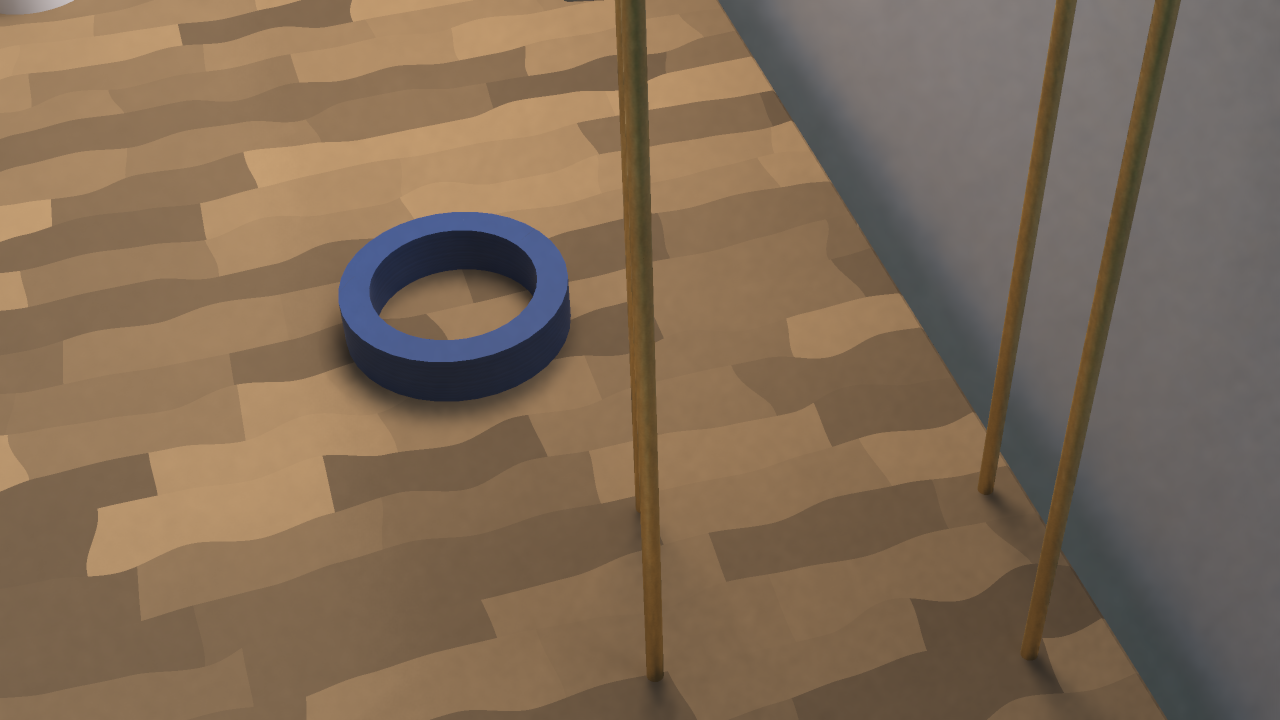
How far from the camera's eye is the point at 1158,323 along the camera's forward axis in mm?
623

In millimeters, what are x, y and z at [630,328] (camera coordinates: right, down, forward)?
(-4, -12, 637)

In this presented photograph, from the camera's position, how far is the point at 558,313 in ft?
2.512

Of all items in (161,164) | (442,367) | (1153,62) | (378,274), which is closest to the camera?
(1153,62)

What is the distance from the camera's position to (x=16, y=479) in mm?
730

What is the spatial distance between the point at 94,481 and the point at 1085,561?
421 millimetres

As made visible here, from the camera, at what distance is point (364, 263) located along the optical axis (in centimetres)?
79.0

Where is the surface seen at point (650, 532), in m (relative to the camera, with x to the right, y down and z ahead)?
(0.004, 0.059, 0.587)

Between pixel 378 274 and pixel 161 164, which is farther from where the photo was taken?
pixel 161 164

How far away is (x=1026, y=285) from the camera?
63.2 centimetres

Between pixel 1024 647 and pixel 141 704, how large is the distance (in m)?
0.332

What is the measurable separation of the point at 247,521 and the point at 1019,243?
1.083 ft

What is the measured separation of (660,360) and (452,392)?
0.094m

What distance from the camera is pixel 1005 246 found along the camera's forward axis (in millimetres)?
739

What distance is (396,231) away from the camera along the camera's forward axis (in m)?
0.807

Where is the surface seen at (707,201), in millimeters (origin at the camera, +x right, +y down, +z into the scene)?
(34, -79, 856)

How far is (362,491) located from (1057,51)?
33.6 cm

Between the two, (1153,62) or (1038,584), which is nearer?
(1153,62)

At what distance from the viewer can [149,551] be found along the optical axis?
0.699m

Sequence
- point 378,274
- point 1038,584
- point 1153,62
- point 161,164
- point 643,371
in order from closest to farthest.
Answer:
point 1153,62, point 643,371, point 1038,584, point 378,274, point 161,164

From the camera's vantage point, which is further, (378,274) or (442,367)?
(378,274)

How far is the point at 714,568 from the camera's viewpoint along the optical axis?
26.96 inches

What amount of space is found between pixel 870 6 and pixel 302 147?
301 mm
